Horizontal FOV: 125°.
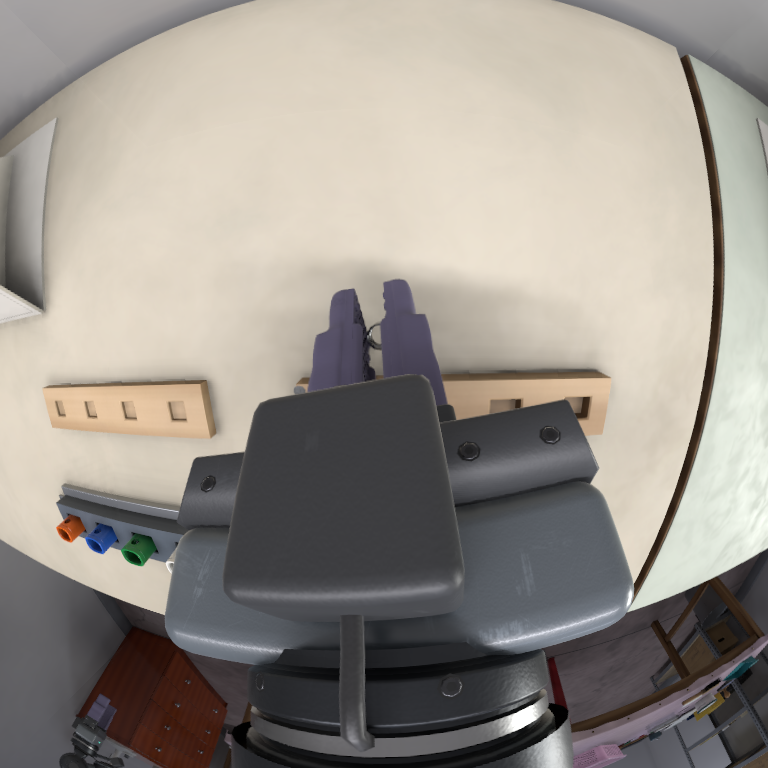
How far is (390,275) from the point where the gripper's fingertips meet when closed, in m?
0.05

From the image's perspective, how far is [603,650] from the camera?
4.863 feet

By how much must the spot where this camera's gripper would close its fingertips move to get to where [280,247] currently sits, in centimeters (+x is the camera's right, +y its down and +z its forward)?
(-5.9, -5.0, 4.1)

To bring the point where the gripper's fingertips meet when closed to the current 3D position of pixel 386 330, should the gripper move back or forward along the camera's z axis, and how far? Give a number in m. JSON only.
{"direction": "back", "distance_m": 0.035}

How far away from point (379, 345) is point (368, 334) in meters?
0.01

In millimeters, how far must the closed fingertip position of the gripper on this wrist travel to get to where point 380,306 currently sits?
51

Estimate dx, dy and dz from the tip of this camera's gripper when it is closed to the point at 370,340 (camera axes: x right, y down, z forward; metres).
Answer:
(-0.002, 0.013, 0.007)

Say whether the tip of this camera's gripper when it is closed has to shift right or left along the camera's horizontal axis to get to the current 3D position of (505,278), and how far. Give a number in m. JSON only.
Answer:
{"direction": "right", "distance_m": 0.077}

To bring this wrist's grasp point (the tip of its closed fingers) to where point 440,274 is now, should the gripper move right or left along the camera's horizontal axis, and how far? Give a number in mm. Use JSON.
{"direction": "right", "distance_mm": 37}

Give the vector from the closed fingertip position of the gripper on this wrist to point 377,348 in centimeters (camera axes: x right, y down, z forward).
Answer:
(0.1, 1.7, 0.2)

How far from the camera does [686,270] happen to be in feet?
0.61

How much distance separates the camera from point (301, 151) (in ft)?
0.58

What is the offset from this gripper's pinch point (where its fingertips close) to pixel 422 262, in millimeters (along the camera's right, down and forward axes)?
(26, -38, 41)

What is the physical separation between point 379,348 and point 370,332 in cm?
1.0

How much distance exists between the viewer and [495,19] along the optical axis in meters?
0.14

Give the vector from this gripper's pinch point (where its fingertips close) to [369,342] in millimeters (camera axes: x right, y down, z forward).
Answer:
(-3, 14, 1)

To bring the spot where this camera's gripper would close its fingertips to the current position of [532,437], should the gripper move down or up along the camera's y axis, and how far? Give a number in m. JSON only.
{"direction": "down", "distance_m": 0.044}

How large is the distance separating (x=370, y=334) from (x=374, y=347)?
0.036 feet

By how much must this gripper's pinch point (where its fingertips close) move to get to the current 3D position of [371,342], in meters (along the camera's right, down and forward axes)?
(-0.002, 0.014, 0.005)

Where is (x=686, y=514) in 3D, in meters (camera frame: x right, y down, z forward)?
(0.308, 0.133, 0.246)
